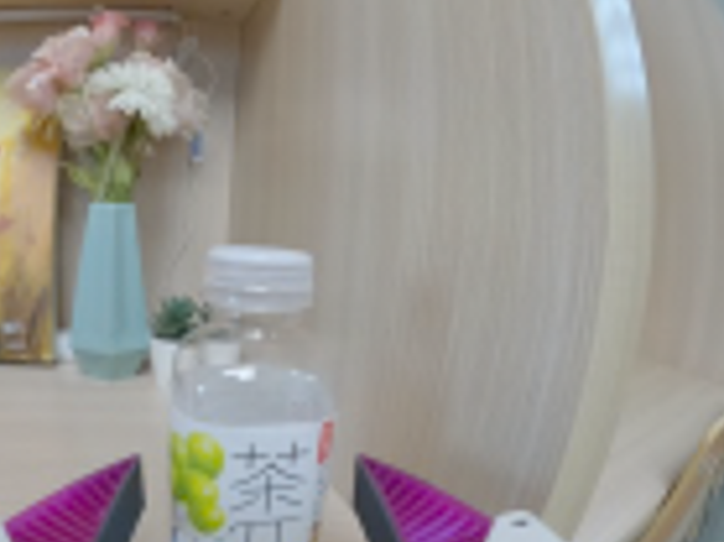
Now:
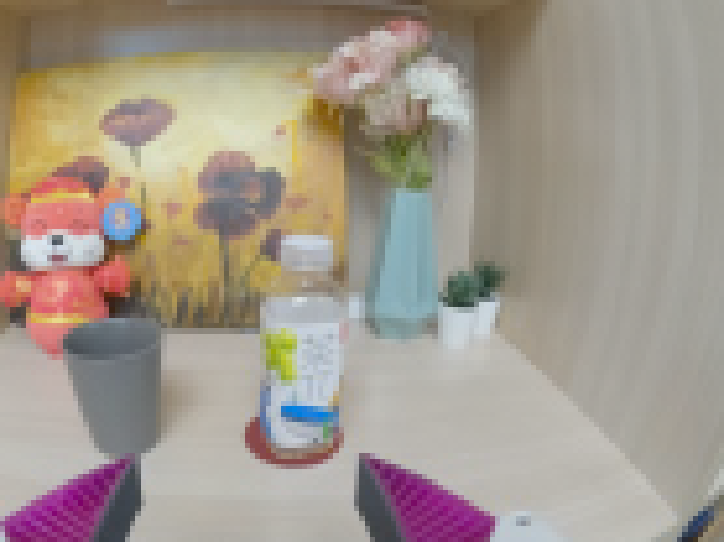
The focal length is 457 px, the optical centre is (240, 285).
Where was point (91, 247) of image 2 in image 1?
out of view
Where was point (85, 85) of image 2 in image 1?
out of view
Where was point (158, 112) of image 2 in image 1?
out of view
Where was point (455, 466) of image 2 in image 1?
hidden
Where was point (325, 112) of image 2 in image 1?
[43, 127]
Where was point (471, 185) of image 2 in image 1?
[225, 208]
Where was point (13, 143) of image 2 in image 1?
out of view
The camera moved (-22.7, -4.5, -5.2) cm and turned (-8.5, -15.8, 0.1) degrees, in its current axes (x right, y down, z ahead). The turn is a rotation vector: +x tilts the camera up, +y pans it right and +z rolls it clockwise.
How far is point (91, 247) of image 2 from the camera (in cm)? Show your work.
In image 1: out of view, so can't triangulate
Depth ≈ 54.4 cm
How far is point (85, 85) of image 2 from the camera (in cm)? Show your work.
In image 1: out of view, so can't triangulate
Depth ≈ 61.0 cm
